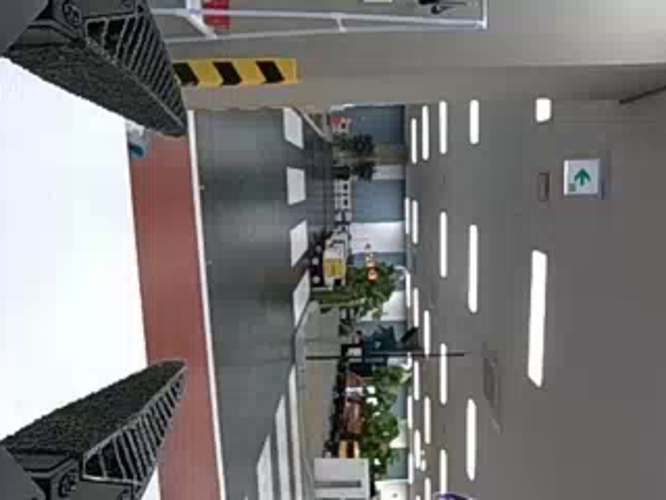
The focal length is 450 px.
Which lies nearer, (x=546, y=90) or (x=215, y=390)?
(x=546, y=90)

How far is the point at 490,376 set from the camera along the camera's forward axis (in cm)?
559.2

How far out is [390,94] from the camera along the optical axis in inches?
94.84

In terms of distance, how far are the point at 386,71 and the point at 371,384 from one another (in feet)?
40.831

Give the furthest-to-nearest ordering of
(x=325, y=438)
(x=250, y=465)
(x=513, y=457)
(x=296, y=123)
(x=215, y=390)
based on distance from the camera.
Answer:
(x=325, y=438) → (x=296, y=123) → (x=513, y=457) → (x=250, y=465) → (x=215, y=390)

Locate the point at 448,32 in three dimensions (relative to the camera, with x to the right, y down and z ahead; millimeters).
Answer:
(495, -931, 1885)

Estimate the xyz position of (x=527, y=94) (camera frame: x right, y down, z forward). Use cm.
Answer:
(110.9, -88.4, 248.0)

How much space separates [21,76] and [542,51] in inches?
78.84

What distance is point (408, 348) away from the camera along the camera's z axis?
669.0cm

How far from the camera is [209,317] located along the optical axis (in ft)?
10.512

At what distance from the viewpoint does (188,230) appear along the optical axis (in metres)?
2.886

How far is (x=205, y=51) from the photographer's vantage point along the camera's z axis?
6.430ft

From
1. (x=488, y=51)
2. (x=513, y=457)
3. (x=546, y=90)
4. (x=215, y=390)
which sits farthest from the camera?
(x=513, y=457)

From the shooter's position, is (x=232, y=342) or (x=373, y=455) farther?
(x=373, y=455)

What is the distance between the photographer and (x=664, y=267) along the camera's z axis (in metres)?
2.288

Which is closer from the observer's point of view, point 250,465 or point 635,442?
point 635,442

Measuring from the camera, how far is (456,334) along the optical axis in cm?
764.1

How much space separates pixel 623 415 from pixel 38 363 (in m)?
3.269

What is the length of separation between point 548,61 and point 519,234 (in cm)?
291.1

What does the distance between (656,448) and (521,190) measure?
2.677 metres

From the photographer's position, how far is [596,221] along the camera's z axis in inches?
117.45

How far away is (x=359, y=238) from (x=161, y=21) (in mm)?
9915

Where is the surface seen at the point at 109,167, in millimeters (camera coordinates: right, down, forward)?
(-244, -90, 509)
